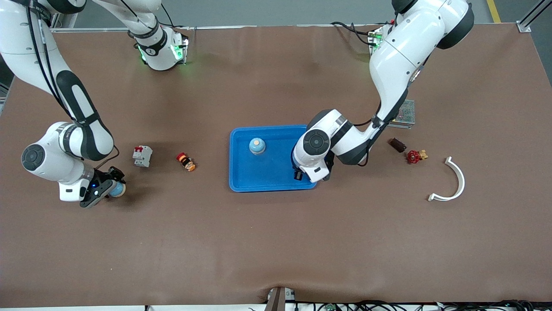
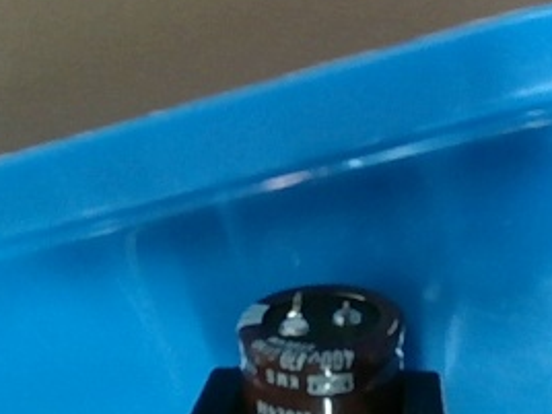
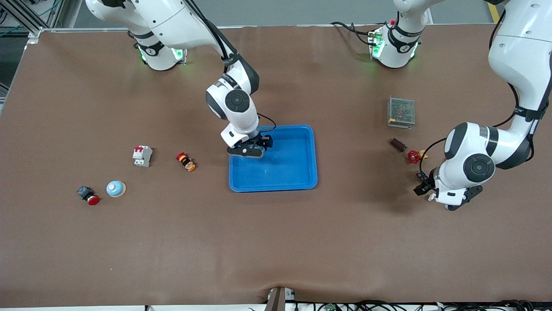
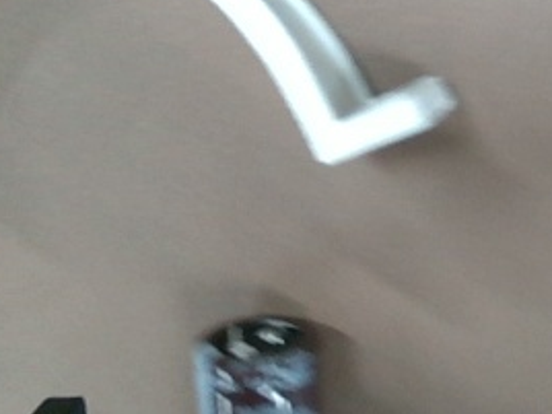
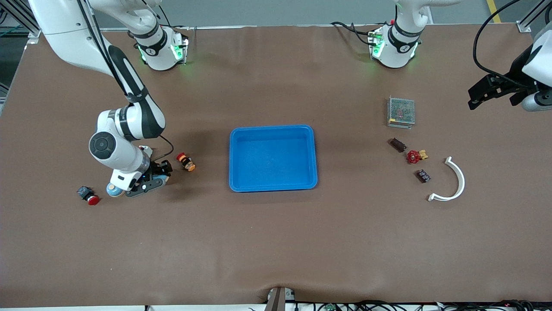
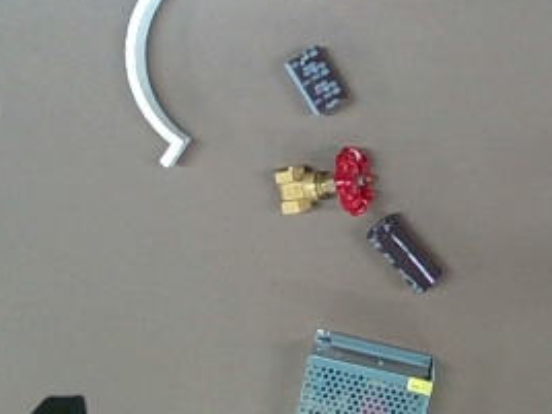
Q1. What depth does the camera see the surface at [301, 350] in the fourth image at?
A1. 198 millimetres

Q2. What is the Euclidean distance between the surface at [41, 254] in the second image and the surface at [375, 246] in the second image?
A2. 73 millimetres

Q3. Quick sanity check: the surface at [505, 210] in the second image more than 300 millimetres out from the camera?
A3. no

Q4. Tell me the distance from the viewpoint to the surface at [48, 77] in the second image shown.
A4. 174 millimetres

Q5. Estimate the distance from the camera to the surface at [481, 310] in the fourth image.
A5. 193 millimetres

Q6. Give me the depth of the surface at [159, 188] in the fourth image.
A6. 214 millimetres

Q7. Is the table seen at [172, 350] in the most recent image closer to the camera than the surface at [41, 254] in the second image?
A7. no

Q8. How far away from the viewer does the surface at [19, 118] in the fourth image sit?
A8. 223 millimetres

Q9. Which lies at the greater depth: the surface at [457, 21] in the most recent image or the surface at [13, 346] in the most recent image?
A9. the surface at [13, 346] in the most recent image

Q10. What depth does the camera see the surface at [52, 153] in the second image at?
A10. 141 millimetres

